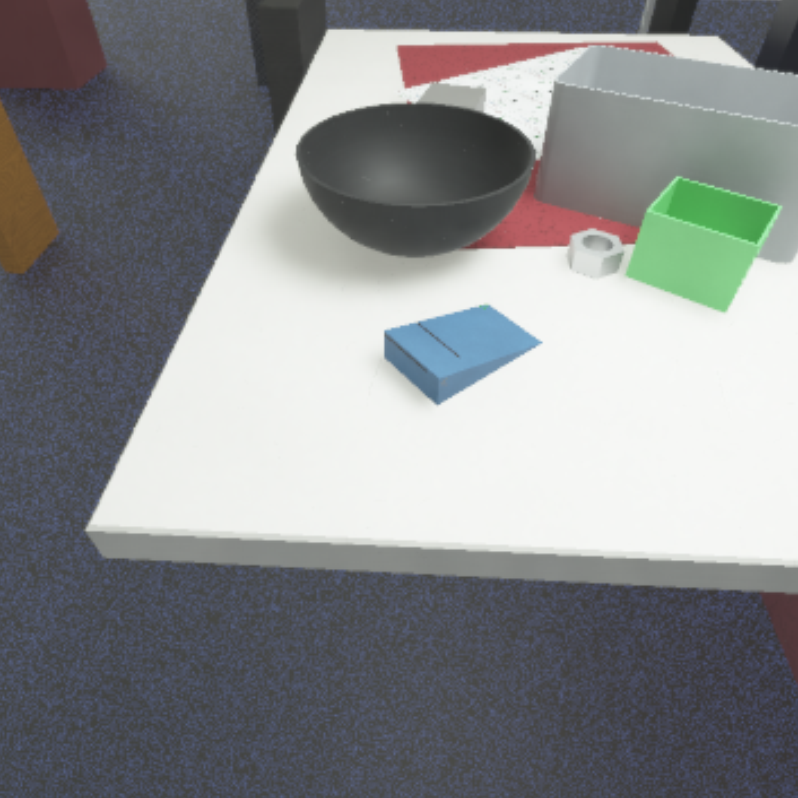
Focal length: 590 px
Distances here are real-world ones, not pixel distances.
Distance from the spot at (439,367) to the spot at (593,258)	152 mm
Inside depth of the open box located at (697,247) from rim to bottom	47 mm
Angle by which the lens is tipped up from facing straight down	42°
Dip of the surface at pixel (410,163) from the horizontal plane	51°
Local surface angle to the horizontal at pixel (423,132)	70°
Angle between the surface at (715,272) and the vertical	0°
